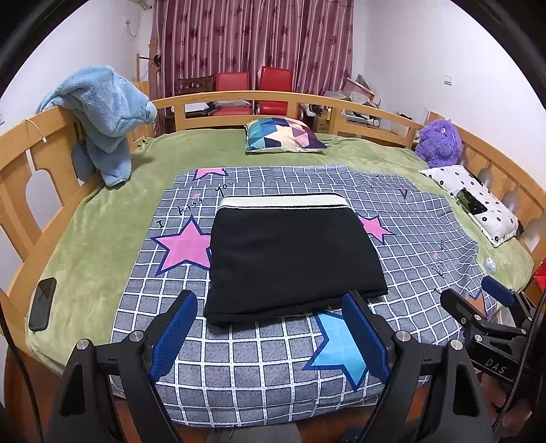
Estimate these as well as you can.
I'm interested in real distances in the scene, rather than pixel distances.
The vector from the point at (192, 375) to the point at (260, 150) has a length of 82 centimeters.
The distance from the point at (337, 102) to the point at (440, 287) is 111 centimeters.
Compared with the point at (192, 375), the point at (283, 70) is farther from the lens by 148 centimeters.
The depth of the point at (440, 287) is 37 centimeters.
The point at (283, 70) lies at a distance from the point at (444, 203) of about 207 centimeters.
